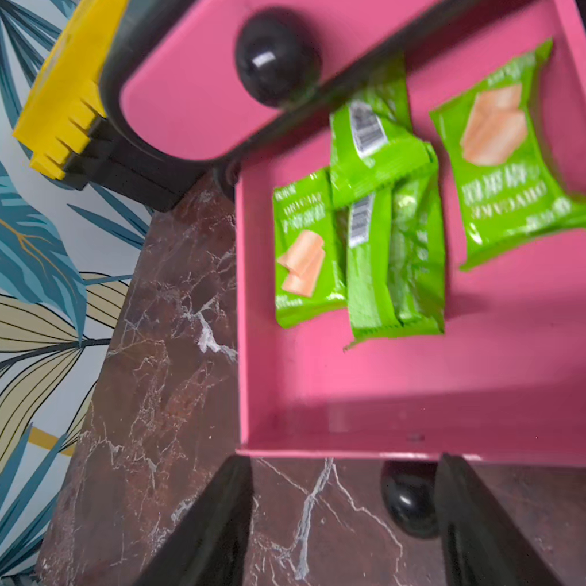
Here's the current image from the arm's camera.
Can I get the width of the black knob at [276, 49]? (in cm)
about 2.7 centimetres
